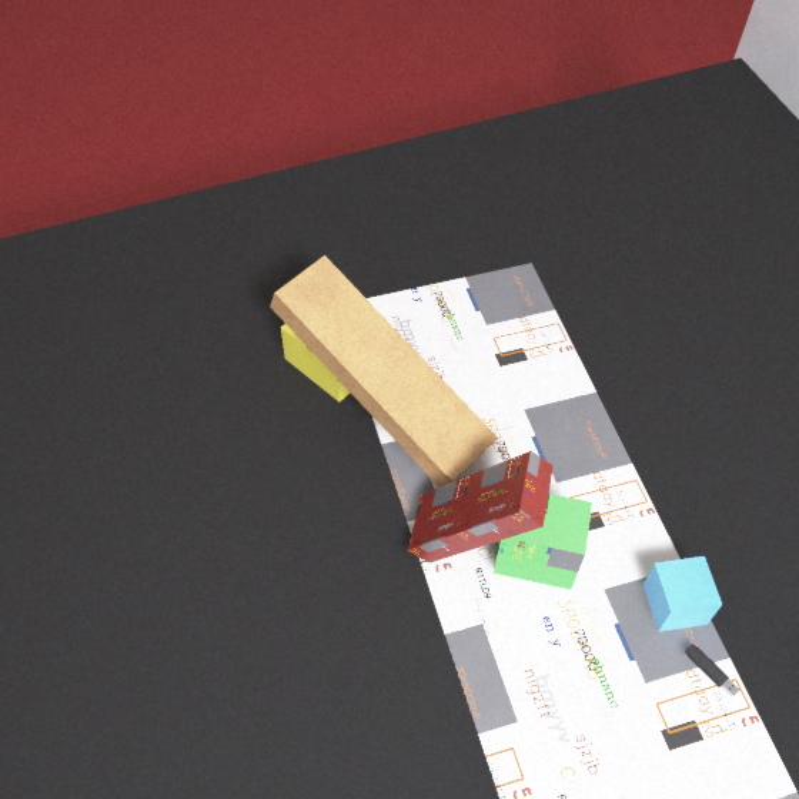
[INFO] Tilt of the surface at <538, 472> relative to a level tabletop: 38°
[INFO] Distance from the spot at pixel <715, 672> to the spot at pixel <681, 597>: 2.7 inches
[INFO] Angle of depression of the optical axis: 55°
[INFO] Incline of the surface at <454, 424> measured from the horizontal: 20°
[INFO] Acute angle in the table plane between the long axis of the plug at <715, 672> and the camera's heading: 41°
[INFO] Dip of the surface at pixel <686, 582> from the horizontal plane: 0°
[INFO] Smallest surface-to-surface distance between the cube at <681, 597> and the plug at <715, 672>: 0.7 inches
